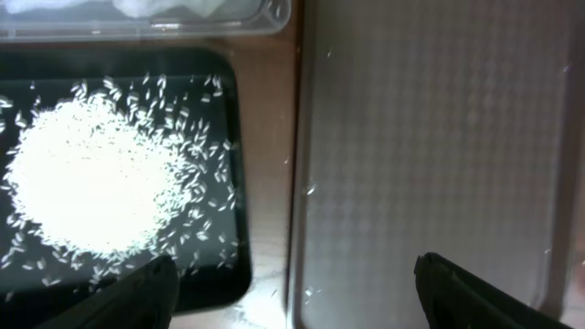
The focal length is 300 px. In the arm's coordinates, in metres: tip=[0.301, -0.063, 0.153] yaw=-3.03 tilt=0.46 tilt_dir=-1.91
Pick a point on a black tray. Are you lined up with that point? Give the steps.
Black tray: pixel (53, 68)
Spot straight below the gripper: (253, 196)
Offset right in the picture ≈ -0.142 m
Offset up in the picture ≈ 0.096 m
Picture right, in the arm's axes = (cos(yaw), sin(yaw)) = (cos(-3.03), sin(-3.03)) = (-0.994, -0.111)
Picture up, in the arm's axes = (-sin(yaw), cos(yaw)) = (0.111, -0.994)
Move = offset right × picture right + offset up × picture up = -0.142 × (-0.994, -0.111) + 0.096 × (0.111, -0.994) = (0.152, -0.080) m
New position = tip + move = (0.301, -0.063) + (0.152, -0.080) = (0.453, -0.143) m
Distance to move = √(0.152² + (-0.080)²) = 0.172 m
Lined up (within 0.02 m)? 0.172 ≥ 0.02, so no
